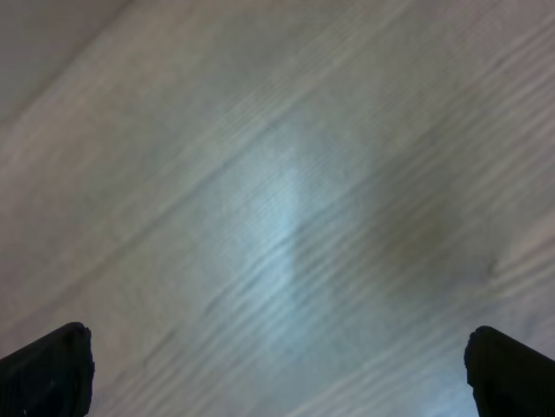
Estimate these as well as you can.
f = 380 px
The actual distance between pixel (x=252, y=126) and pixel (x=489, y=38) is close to 0.204 meters.
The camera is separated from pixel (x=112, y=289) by 0.346 meters.
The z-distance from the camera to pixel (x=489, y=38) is 0.292 meters.
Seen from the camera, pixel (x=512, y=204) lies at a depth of 0.289 meters.
